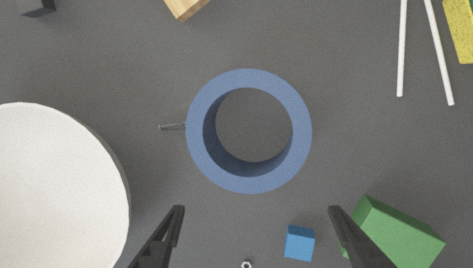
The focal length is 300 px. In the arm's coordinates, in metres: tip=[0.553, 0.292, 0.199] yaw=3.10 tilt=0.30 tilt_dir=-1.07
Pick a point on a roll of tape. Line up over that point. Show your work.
Roll of tape: pixel (231, 166)
Where the gripper would land: (270, 148)
Gap right in the image ≈ -0.034 m
Gap up in the image ≈ -0.011 m
Image right, in the arm's axes = (cos(yaw), sin(yaw)) = (cos(3.10), sin(3.10)) = (-0.999, 0.042)
Image up, in the arm's axes = (-sin(yaw), cos(yaw)) = (-0.042, -0.999)
Move = gap right · image right + gap up · image up = -0.034 · (-0.999, 0.042) + (-0.011) · (-0.042, -0.999) = (0.034, 0.010) m
Goal = tip + move = (0.553, 0.292) + (0.034, 0.010) = (0.587, 0.302) m
Distance to move = √(0.034² + 0.010²) = 0.035 m
Lined up to begin with (within 0.02 m)? 0.035 ≥ 0.02, so no
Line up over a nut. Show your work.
Nut: pixel (247, 262)
Where the gripper would land: (270, 148)
Gap right in the image ≈ -0.021 m
Gap up in the image ≈ -0.124 m
Image right, in the arm's axes = (cos(yaw), sin(yaw)) = (cos(3.10), sin(3.10)) = (-0.999, 0.042)
Image up, in the arm's axes = (-sin(yaw), cos(yaw)) = (-0.042, -0.999)
Move = gap right · image right + gap up · image up = -0.021 · (-0.999, 0.042) + (-0.124) · (-0.042, -0.999) = (0.026, 0.123) m
Goal = tip + move = (0.553, 0.292) + (0.026, 0.123) = (0.579, 0.415) m
Distance to move = √(0.026² + 0.123²) = 0.126 m
Lined up to begin with (within 0.02 m)? 0.126 ≥ 0.02, so no
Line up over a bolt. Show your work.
Bolt: pixel (172, 126)
Where the gripper would land: (270, 148)
Gap right in the image ≈ -0.096 m
Gap up in the image ≈ 0.022 m
Image right, in the arm's axes = (cos(yaw), sin(yaw)) = (cos(3.10), sin(3.10)) = (-0.999, 0.042)
Image up, in the arm's axes = (-sin(yaw), cos(yaw)) = (-0.042, -0.999)
Move = gap right · image right + gap up · image up = -0.096 · (-0.999, 0.042) + 0.022 · (-0.042, -0.999) = (0.095, -0.026) m
Goal = tip + move = (0.553, 0.292) + (0.095, -0.026) = (0.648, 0.266) m
Distance to move = √(0.095² + (-0.026)²) = 0.098 m
Lined up to begin with (within 0.02 m)? 0.098 ≥ 0.02, so no
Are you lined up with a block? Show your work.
Block: pixel (299, 243)
Where the gripper would land: (270, 148)
Gap right in the image ≈ 0.031 m
Gap up in the image ≈ -0.088 m
Image right, in the arm's axes = (cos(yaw), sin(yaw)) = (cos(3.10), sin(3.10)) = (-0.999, 0.042)
Image up, in the arm's axes = (-sin(yaw), cos(yaw)) = (-0.042, -0.999)
Move = gap right · image right + gap up · image up = 0.031 · (-0.999, 0.042) + (-0.088) · (-0.042, -0.999) = (-0.027, 0.089) m
Goal = tip + move = (0.553, 0.292) + (-0.027, 0.089) = (0.526, 0.381) m
Distance to move = √((-0.027)² + 0.089²) = 0.093 m
Lined up (within 0.02 m)? 0.093 ≥ 0.02, so no
